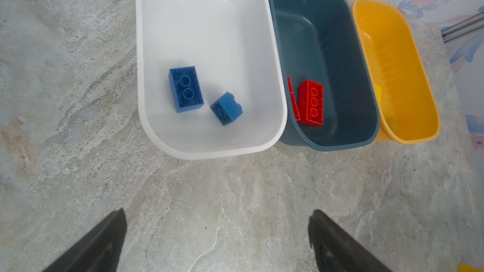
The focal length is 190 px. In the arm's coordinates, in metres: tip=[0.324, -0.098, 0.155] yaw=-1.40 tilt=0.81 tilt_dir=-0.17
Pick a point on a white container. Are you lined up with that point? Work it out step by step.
White container: pixel (205, 22)
Where the gripper would land if lowered vertically: (174, 192)
Gap right in the picture ≈ 0.032 m
Gap up in the picture ≈ 0.221 m
Picture right, in the arm's axes = (cos(yaw), sin(yaw)) = (cos(-1.40), sin(-1.40)) = (0.170, -0.985)
Picture up, in the arm's axes = (-sin(yaw), cos(yaw)) = (0.985, 0.170)
Move = gap right × picture right + gap up × picture up = 0.032 × (0.170, -0.985) + 0.221 × (0.985, 0.170) = (0.223, 0.006) m
New position = tip + move = (0.324, -0.098) + (0.223, 0.006) = (0.547, -0.092) m
Distance to move = √(0.223² + 0.006²) = 0.223 m
Lined up (within 0.02 m)? 0.223 ≥ 0.02, so no
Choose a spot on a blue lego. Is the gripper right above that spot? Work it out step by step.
Blue lego: pixel (225, 108)
Where the gripper would land if lowered vertically: (174, 192)
Gap right in the picture ≈ 0.052 m
Gap up in the picture ≈ 0.089 m
Picture right, in the arm's axes = (cos(yaw), sin(yaw)) = (cos(-1.40), sin(-1.40)) = (0.170, -0.985)
Picture up, in the arm's axes = (-sin(yaw), cos(yaw)) = (0.985, 0.170)
Move = gap right × picture right + gap up × picture up = 0.052 × (0.170, -0.985) + 0.089 × (0.985, 0.170) = (0.097, -0.036) m
New position = tip + move = (0.324, -0.098) + (0.097, -0.036) = (0.421, -0.134) m
Distance to move = √(0.097² + (-0.036)²) = 0.103 m
Lined up (within 0.02 m)? 0.103 ≥ 0.02, so no
